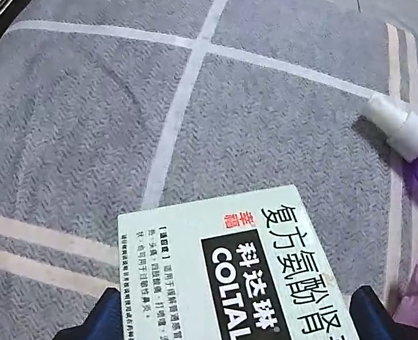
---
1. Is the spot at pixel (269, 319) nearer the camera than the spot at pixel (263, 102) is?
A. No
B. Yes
B
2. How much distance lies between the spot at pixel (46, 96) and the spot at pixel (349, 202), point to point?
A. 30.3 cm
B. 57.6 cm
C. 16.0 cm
C
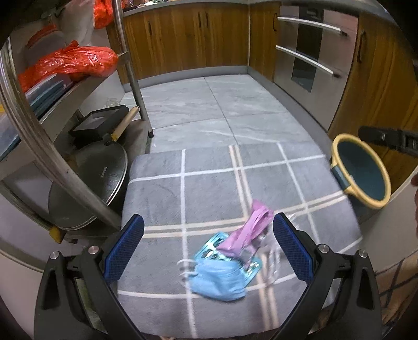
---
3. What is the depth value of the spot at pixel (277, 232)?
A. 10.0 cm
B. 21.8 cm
A
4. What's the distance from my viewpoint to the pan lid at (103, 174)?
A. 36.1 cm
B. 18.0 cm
A
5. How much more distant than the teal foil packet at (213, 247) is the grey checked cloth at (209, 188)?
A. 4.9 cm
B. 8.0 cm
B
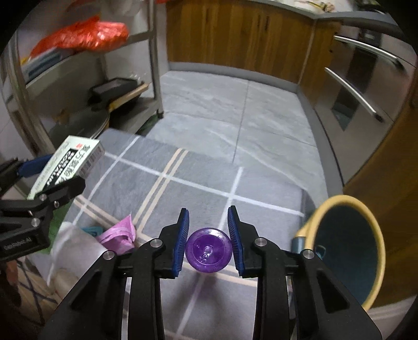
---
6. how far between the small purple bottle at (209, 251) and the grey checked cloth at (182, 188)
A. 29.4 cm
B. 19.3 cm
B
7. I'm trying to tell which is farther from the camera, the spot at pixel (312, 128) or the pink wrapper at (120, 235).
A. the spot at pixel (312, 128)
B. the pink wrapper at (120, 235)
A
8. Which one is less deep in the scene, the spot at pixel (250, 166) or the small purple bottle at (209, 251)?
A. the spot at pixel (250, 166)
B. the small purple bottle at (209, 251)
B
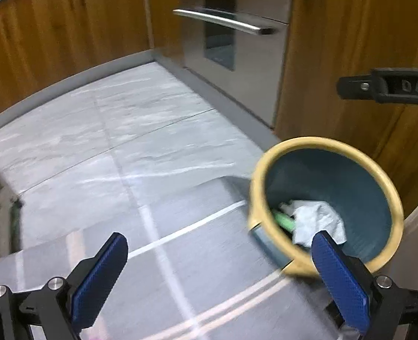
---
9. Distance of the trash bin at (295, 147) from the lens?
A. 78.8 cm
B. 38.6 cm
B
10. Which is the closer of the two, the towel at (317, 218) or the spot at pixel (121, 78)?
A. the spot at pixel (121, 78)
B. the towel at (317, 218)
B
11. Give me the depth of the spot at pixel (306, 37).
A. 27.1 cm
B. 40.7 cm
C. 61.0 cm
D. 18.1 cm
B
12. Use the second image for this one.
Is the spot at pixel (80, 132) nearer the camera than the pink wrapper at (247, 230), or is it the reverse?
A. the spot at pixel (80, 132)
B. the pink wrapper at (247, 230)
B
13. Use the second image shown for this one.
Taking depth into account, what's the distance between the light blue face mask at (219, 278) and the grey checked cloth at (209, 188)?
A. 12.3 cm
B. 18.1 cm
B
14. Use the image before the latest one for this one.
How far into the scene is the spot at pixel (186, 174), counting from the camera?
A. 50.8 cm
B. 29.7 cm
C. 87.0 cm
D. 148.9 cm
B
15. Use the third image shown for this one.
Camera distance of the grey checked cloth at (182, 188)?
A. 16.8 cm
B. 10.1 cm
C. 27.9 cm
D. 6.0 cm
C
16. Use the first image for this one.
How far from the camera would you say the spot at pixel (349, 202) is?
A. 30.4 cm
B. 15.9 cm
B
